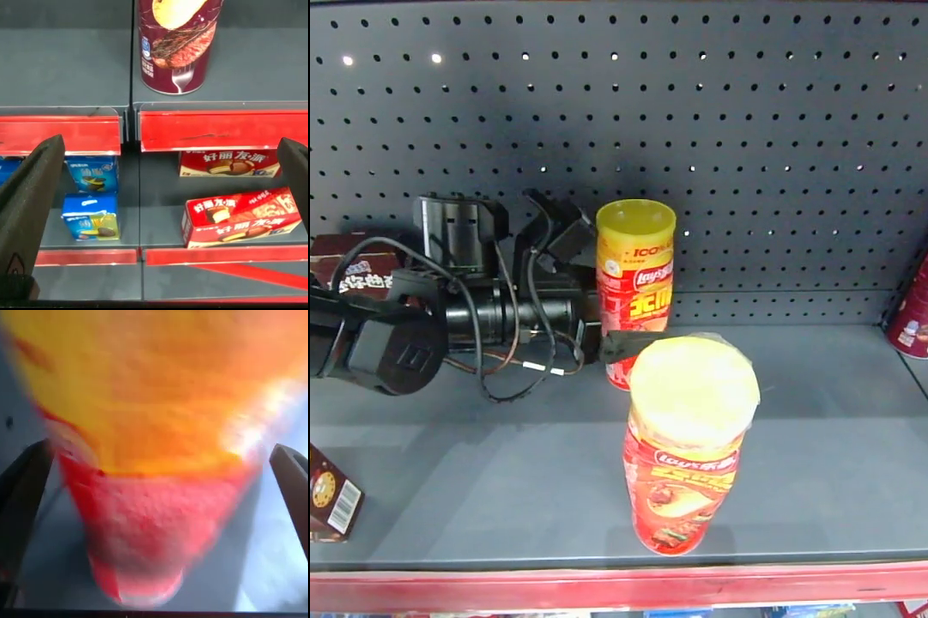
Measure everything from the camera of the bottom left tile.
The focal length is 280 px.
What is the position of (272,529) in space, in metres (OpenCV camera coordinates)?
(0.091, 0.051, 0.221)

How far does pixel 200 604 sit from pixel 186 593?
0.011m

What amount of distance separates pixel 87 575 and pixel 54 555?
2.8 cm

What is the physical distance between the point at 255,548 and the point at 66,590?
138mm

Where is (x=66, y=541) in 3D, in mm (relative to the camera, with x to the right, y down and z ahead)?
(-63, 56, 199)

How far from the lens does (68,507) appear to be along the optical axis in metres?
0.211

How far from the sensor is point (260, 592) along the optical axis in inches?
7.60

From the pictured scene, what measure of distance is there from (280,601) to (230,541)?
0.162ft

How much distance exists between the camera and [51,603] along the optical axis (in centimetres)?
17.7

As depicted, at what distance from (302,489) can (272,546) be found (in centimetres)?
12.6

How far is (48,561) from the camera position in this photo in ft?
0.625

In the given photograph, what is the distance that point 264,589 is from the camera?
19.5 centimetres

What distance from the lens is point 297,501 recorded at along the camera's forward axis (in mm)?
108

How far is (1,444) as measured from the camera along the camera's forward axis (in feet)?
0.450

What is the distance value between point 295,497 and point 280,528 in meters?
0.127

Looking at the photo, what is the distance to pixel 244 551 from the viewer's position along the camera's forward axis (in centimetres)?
20.8

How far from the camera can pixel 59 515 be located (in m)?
0.207

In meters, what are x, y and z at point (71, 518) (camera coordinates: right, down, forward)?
(-0.062, 0.041, 0.207)
